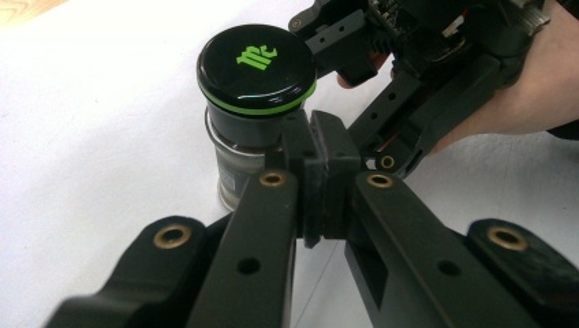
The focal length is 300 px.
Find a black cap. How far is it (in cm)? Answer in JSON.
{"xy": [256, 67], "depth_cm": 9.8}
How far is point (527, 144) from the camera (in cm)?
24.6
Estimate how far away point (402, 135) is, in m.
0.11
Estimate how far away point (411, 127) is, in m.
0.11
